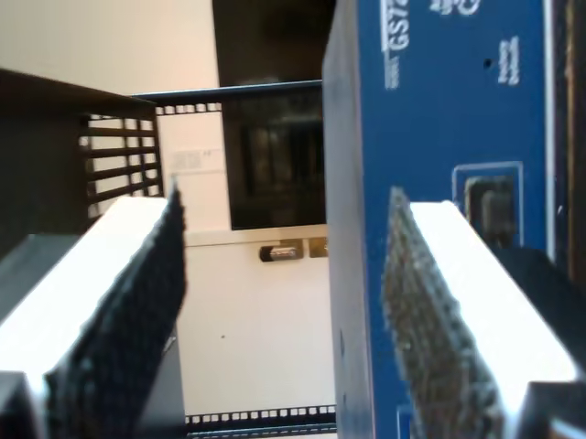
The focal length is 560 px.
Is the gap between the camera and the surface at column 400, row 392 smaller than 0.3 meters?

yes

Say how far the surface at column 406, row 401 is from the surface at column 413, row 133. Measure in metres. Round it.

around 0.07 meters

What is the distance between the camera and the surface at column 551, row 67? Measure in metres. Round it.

around 0.13 meters

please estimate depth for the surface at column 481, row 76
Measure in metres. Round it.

around 0.13 meters

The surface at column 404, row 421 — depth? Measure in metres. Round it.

around 0.14 meters

